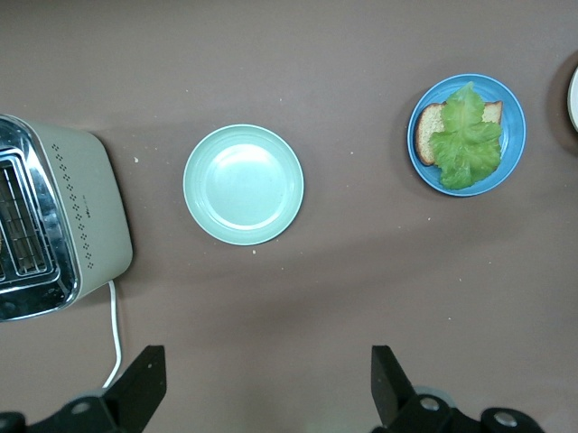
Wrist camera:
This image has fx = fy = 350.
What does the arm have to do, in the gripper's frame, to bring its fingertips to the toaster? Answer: Left 26.8 cm, then up 2.8 cm, then forward 30.8 cm
